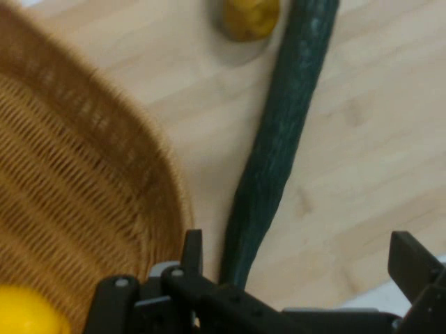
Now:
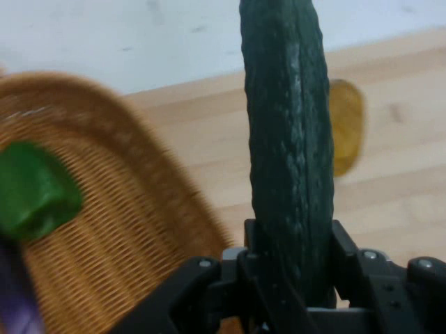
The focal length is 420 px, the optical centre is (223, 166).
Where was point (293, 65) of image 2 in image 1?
out of view
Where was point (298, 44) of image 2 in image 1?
out of view
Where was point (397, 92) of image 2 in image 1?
out of view
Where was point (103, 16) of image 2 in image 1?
out of view
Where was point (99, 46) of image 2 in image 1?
out of view
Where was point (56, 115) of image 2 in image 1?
out of view
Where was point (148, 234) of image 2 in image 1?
[65, 157]
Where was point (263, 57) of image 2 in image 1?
out of view
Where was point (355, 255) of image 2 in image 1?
on the gripper
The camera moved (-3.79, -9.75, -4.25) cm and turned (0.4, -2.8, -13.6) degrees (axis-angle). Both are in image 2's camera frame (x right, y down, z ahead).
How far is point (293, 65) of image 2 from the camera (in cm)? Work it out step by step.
In image 1: out of view, so can't triangulate
Depth ≈ 14.5 cm
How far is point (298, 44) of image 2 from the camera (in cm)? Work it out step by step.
In image 1: out of view, so can't triangulate
Depth ≈ 14.6 cm
